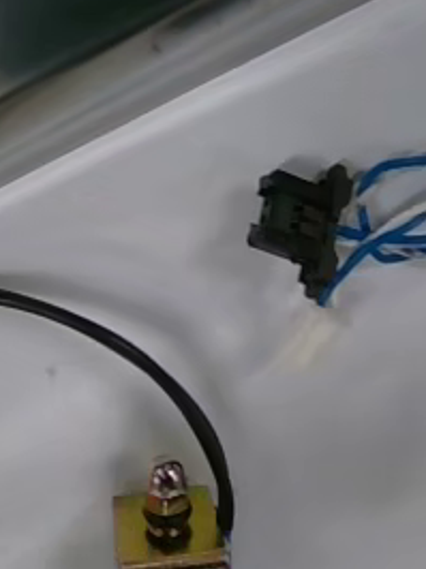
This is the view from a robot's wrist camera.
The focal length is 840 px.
How much is the distance from the spot at (328, 437) to the spot at (28, 93) in mm? Answer in JSON.
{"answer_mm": 66}
Relative to the camera, is the spot at (18, 69) farther off than the spot at (328, 437)? Answer in JSON.
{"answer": false}
Which is closest to the camera between the spot at (61, 185) and the spot at (405, 529)? Answer in JSON.
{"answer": "spot at (61, 185)"}
For the spot at (90, 518) and the spot at (20, 5), whose distance to the camera is larger? Answer in JSON.
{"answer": "spot at (90, 518)"}
What's the z-distance of the spot at (28, 93) from the camera in mm? Answer in JSON.
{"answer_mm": 68}
Estimate the real-world distance between the spot at (405, 529) and the spot at (61, 185). I need it in mm. Answer in JSON.
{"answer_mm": 69}
